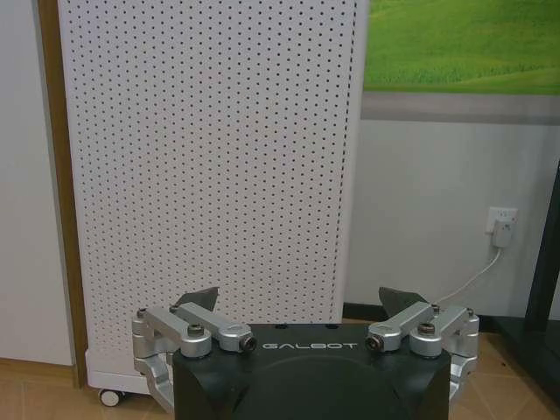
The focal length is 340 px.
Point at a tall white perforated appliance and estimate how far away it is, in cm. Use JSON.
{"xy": [211, 175], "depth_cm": 63.5}
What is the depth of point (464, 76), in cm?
100.9
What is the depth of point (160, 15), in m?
0.581
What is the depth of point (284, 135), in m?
0.603
